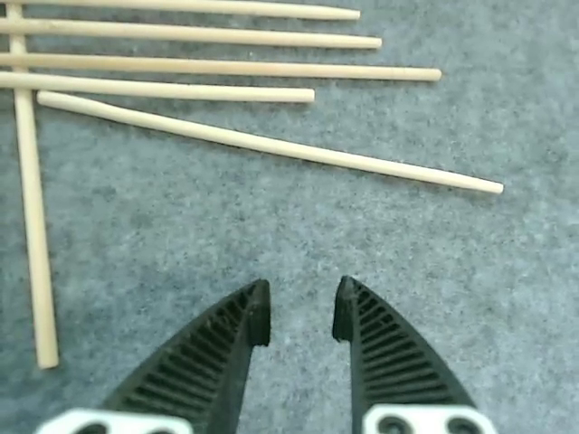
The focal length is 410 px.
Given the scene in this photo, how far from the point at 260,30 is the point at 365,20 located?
52 mm

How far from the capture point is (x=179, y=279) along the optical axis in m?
0.148

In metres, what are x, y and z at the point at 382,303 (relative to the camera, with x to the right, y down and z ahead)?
(0.023, 0.024, 0.112)

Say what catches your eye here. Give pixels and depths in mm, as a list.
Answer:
- loose chopsticks (182,34): 176 mm

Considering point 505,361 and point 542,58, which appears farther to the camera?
point 542,58

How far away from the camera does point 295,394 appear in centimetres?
14.4

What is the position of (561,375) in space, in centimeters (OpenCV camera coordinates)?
(10.5, 6.3, 16.3)

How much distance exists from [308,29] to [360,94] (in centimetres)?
4.1

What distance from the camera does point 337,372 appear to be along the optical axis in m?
0.148

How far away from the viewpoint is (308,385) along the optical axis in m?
0.145

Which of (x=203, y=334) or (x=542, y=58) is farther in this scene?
(x=542, y=58)

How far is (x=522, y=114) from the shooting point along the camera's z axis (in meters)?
0.199

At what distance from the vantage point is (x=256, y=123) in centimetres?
17.3

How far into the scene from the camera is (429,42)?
0.202 metres

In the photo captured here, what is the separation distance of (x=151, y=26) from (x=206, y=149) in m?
0.060

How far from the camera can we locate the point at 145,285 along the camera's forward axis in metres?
0.145

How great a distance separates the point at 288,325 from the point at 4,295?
0.096 m

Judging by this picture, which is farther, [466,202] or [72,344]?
[466,202]
